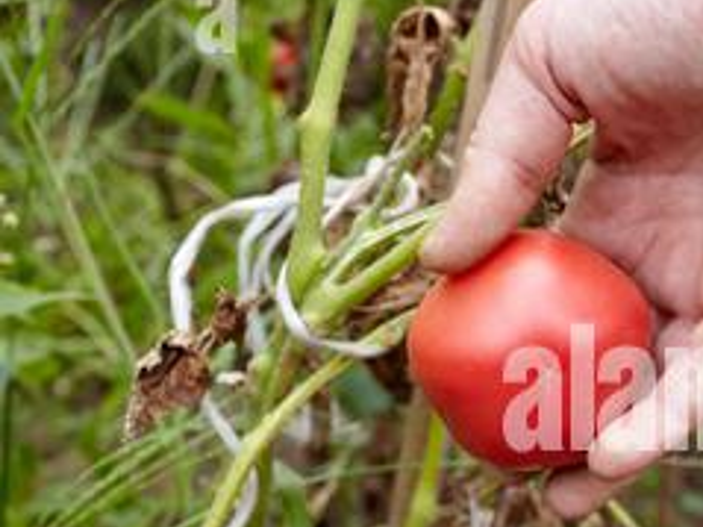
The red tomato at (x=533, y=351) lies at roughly 694 mm from the camera.
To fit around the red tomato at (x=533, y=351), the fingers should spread 68 mm.
